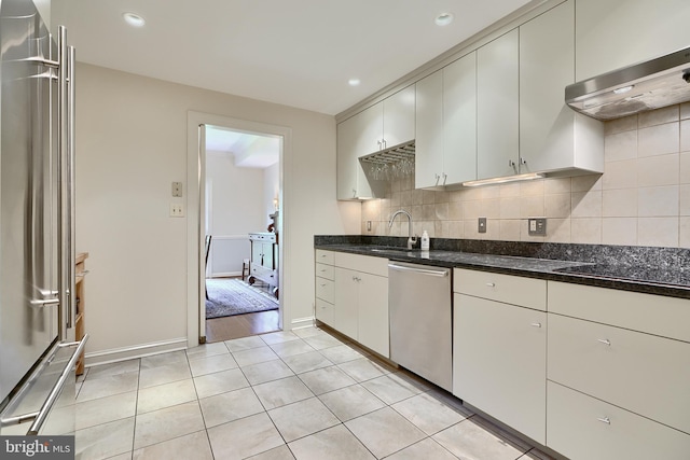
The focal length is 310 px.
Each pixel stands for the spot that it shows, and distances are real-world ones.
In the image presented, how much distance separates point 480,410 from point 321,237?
218cm

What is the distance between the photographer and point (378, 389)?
2.09 metres

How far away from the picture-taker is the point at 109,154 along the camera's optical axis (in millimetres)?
2479

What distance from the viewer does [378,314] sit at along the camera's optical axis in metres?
2.49

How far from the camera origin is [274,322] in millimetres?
3496

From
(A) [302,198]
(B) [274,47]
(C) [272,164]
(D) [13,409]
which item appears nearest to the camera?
(D) [13,409]

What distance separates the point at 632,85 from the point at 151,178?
3.12m

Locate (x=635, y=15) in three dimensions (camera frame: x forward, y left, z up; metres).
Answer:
(1.37, -1.27, 0.94)

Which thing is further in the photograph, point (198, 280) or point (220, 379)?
point (198, 280)

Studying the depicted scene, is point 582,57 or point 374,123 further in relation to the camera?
point 374,123

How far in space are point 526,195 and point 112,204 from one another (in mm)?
3093

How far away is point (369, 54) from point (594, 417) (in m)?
2.42

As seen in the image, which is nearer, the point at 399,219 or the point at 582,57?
the point at 582,57

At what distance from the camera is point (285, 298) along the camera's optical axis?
3234 millimetres

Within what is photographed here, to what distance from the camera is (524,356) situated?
1.50 meters

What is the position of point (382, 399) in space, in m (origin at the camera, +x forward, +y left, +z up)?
(1.96, -0.23, -1.06)

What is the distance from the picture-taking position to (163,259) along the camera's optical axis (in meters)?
2.69

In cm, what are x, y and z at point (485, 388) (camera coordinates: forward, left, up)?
(168, -75, -85)

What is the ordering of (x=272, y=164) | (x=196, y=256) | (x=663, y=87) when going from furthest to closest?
1. (x=272, y=164)
2. (x=196, y=256)
3. (x=663, y=87)

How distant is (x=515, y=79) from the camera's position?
71.7 inches

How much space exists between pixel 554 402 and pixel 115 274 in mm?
3008

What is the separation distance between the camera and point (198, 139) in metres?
2.81

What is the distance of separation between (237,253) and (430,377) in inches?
217
